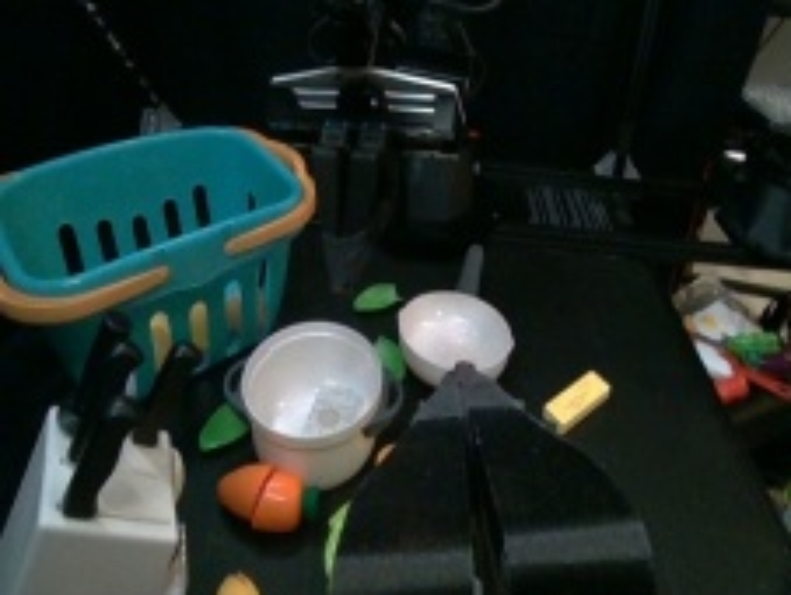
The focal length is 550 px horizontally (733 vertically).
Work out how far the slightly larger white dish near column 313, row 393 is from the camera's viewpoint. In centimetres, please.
48.1 centimetres

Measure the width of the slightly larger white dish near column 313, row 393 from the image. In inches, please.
4.5 inches

